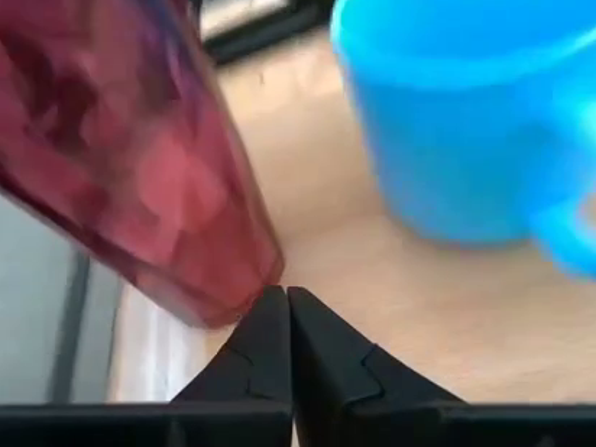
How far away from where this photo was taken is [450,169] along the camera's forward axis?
0.151 m

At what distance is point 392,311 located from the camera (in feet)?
0.631

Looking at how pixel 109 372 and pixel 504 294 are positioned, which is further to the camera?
pixel 109 372

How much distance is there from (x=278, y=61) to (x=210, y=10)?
198 mm

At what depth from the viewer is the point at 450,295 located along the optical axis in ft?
0.622

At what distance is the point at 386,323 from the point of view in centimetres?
19.0

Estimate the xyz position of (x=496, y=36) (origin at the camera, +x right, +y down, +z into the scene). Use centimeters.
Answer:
(7.6, -7.2, 18.9)

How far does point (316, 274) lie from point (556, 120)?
117 mm

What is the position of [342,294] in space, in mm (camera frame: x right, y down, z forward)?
(18, 30, 203)

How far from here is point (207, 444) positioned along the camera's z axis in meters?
0.035

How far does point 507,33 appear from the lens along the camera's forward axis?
187 mm

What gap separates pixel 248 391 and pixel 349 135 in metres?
0.217

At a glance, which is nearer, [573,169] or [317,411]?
[317,411]

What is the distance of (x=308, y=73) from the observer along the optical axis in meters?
0.548

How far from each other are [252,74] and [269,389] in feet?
1.860

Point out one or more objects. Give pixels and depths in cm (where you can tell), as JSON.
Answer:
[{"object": "red cup", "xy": [80, 122]}, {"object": "blue mug", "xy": [498, 93], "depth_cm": 12.2}]

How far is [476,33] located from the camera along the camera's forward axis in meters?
0.191

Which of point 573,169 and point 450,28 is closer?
point 573,169
